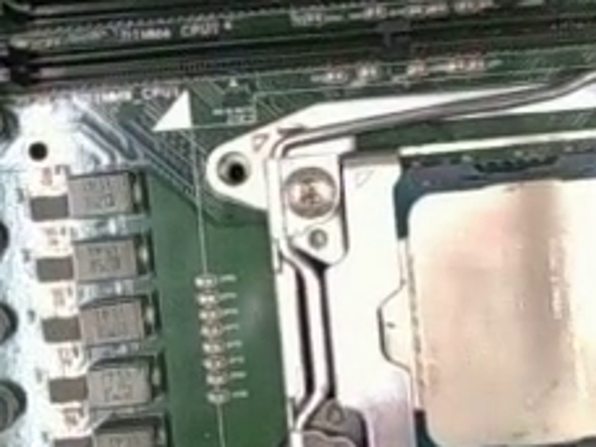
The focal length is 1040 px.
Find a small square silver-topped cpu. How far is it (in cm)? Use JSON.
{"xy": [534, 291], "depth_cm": 17.2}
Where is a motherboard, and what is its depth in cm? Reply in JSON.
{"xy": [186, 226], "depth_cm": 17.6}
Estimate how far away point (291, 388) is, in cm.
17.3
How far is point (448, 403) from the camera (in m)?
0.17
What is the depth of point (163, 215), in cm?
17.5
